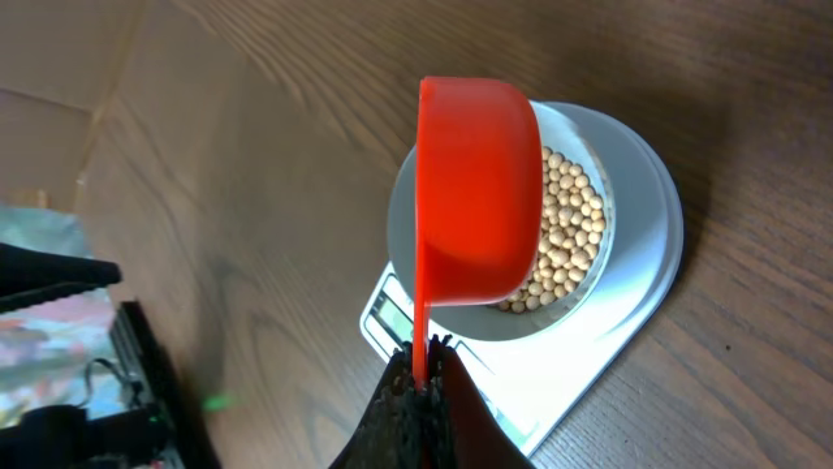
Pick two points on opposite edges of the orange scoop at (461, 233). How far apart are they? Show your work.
Actual size ≈ 2.8 cm
Edge pixels: (417, 233), (538, 234)
Apparent size = √((538 - 417)² + (234 - 233)²) = 121 px
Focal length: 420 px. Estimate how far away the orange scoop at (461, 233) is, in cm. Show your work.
Depth = focal length · actual size / apparent size = 420 · 2.8 / 121 = 9.7 cm
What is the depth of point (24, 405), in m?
1.009
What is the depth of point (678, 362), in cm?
22.5
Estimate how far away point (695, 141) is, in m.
0.229
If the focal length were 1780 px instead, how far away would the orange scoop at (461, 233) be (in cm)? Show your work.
Depth = focal length · actual size / apparent size = 1780 · 2.8 / 121 = 41.2 cm
